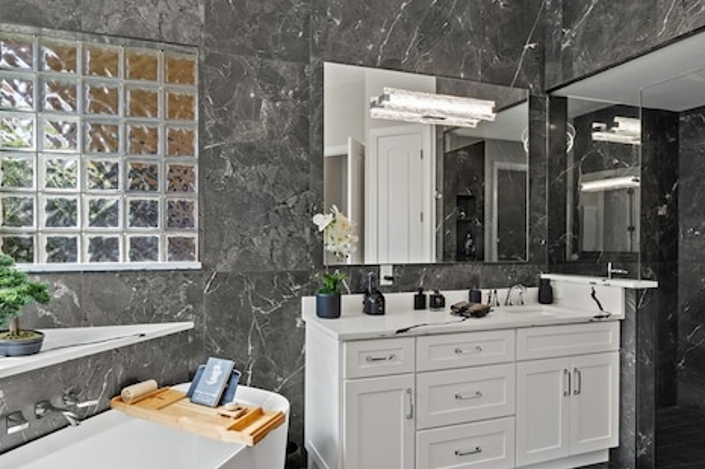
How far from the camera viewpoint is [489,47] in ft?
9.77

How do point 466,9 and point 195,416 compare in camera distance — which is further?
point 466,9

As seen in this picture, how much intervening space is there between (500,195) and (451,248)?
51 cm

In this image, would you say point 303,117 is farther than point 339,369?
Yes

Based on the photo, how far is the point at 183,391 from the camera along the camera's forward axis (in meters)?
2.06

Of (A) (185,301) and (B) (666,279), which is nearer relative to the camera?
(A) (185,301)

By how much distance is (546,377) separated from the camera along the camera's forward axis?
2.45 m

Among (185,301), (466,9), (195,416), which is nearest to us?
(195,416)

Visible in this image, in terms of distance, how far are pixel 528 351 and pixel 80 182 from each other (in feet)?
7.96

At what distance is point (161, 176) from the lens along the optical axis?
2205mm

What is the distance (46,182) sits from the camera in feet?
6.54

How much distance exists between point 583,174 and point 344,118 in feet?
5.57

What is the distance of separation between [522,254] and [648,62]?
1.28 m

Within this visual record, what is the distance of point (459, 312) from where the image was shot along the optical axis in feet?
8.33

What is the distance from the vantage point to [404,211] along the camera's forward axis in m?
2.67

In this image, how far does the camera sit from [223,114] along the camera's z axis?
2283 millimetres

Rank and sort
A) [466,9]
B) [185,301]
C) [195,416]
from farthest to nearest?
[466,9] → [185,301] → [195,416]

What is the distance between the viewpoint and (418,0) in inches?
109

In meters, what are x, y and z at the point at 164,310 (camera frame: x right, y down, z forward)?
(-0.95, 0.39, 2.14)

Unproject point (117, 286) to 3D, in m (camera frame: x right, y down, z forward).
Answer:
(-1.15, 0.26, 2.04)

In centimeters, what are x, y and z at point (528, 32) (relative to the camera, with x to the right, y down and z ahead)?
(115, -133, 311)

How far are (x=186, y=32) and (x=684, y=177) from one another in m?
3.47

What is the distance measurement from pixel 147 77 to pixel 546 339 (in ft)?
8.16
